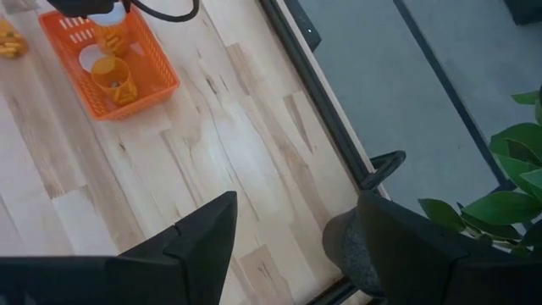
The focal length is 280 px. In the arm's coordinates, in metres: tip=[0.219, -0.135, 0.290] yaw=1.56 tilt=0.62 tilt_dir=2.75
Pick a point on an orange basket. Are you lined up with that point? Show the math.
Orange basket: pixel (69, 30)
Spot straight below the gripper: (225, 209)
Error right in the picture ≈ -0.219 m
Error up in the picture ≈ 0.230 m
Picture right, in the arm's axes = (cos(yaw), sin(yaw)) = (cos(1.56), sin(1.56)) = (0.011, 1.000)
Picture up, in the arm's axes = (-sin(yaw), cos(yaw)) = (-1.000, 0.011)
Move = error right × picture right + error up × picture up = -0.219 × (0.011, 1.000) + 0.230 × (-1.000, 0.011) = (-0.232, -0.216) m
Goal = tip + move = (0.219, -0.135) + (-0.232, -0.216) = (-0.013, -0.351) m
Length of the move = √((-0.232)² + (-0.216)²) = 0.317 m
Lined up (within 0.02 m)? 0.317 ≥ 0.02, so no
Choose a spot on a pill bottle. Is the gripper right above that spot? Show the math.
Pill bottle: pixel (106, 34)
Spot straight below the gripper: (225, 209)
Error right in the picture ≈ -0.175 m
Error up in the picture ≈ 0.233 m
Picture right, in the arm's axes = (cos(yaw), sin(yaw)) = (cos(1.56), sin(1.56)) = (0.011, 1.000)
Picture up, in the arm's axes = (-sin(yaw), cos(yaw)) = (-1.000, 0.011)
Move = error right × picture right + error up × picture up = -0.175 × (0.011, 1.000) + 0.233 × (-1.000, 0.011) = (-0.235, -0.172) m
Goal = tip + move = (0.219, -0.135) + (-0.235, -0.172) = (-0.016, -0.307) m
Length of the move = √((-0.235)² + (-0.172)²) = 0.291 m
Lined up (within 0.02 m)? 0.291 ≥ 0.02, so no
